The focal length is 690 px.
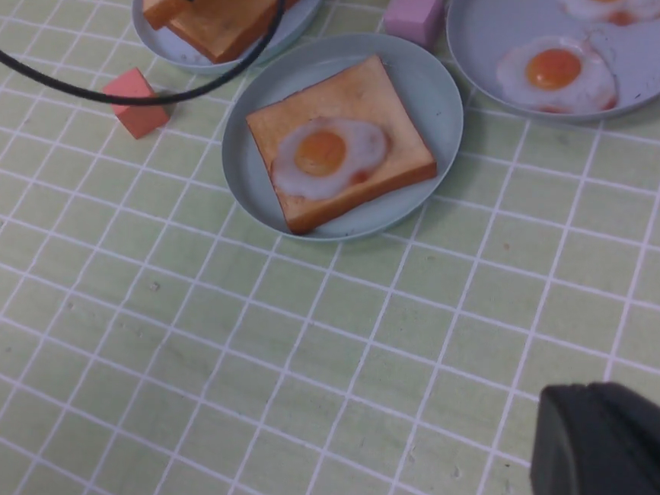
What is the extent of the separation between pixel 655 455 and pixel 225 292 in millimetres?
433

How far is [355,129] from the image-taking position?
0.519 meters

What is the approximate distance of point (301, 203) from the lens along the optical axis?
0.502 metres

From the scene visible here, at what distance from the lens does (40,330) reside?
0.529 m

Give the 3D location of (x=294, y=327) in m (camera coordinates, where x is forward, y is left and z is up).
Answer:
(0.481, 0.025, -0.056)

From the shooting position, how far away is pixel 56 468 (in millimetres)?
473

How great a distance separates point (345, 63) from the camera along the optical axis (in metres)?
0.572

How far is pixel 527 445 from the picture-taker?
0.412 m

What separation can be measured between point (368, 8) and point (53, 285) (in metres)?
0.350

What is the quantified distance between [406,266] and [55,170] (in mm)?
327

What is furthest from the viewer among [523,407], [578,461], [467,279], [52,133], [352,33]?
[52,133]

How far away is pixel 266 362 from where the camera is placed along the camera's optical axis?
475mm

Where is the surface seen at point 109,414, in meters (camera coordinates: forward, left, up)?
(0.483, 0.157, -0.119)

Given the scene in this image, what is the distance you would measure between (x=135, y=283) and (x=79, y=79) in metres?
0.236

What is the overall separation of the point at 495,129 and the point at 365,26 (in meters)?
0.157

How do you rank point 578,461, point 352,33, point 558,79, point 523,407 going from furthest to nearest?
point 352,33 > point 558,79 > point 523,407 > point 578,461

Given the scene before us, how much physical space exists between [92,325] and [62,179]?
149mm

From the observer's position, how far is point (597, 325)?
435 mm

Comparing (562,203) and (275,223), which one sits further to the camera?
(275,223)

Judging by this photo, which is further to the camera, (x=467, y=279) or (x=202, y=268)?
(x=202, y=268)

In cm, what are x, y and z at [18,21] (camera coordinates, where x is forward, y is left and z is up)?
(70.8, 31.8, 23.1)

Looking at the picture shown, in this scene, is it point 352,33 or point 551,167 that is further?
point 352,33

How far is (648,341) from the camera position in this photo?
42.4cm
